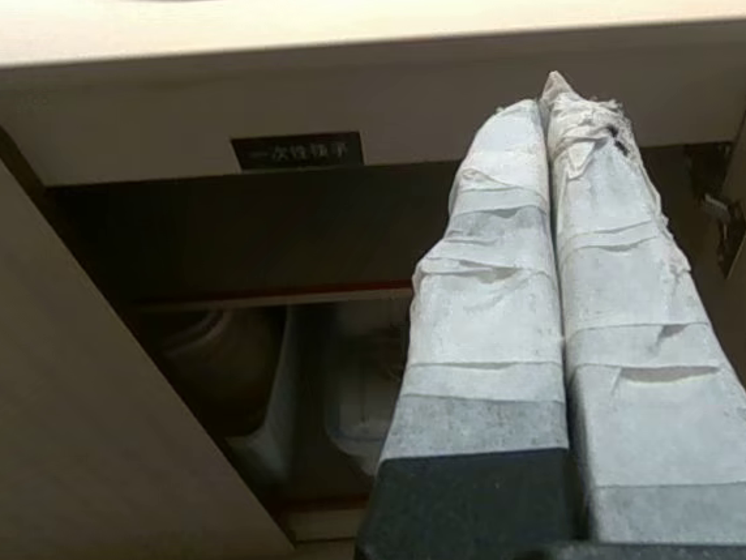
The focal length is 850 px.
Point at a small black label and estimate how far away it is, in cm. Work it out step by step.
Location: (331, 149)
Edge pixels: (236, 154), (362, 148)
Apparent span = √((362 - 236)² + (154 - 148)²) = 126 px
Physical span ≈ 6.8 cm
Depth = focal length × physical span / apparent span = 850 × 6.8 / 126 = 45.9 cm
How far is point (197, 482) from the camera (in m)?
0.824
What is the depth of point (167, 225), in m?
0.835
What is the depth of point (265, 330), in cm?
95.3
